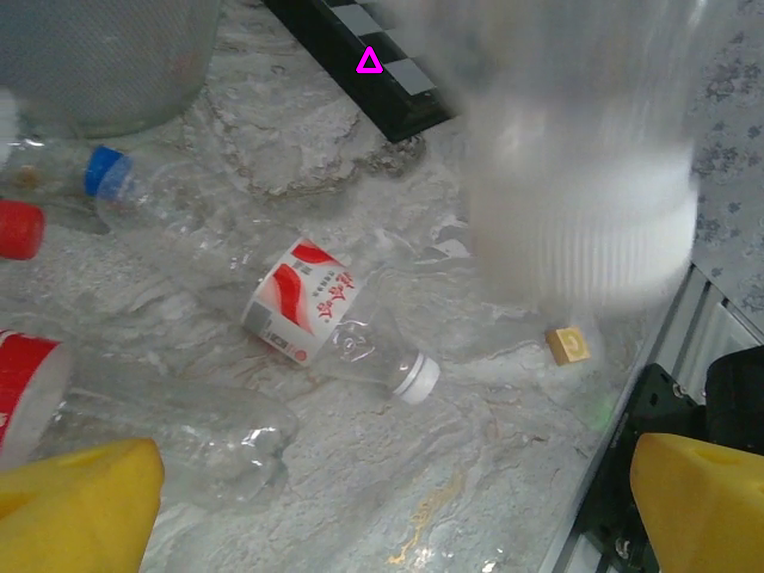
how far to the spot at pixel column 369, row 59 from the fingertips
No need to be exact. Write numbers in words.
forty-two centimetres

